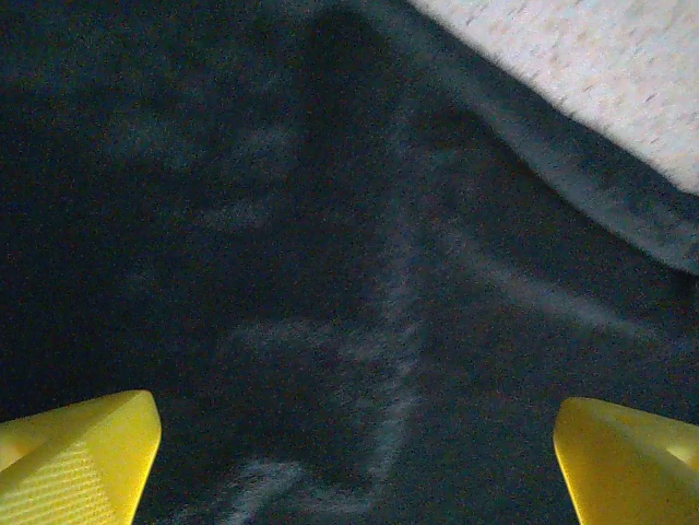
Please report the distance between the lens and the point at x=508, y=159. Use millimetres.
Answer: 149
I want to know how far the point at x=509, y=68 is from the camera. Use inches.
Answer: 5.6
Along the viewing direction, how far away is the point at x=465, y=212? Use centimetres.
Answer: 14.7
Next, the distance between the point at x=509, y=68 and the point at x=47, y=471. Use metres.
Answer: 0.159
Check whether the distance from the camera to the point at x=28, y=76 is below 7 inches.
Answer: Yes
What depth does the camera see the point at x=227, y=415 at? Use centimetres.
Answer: 12.6
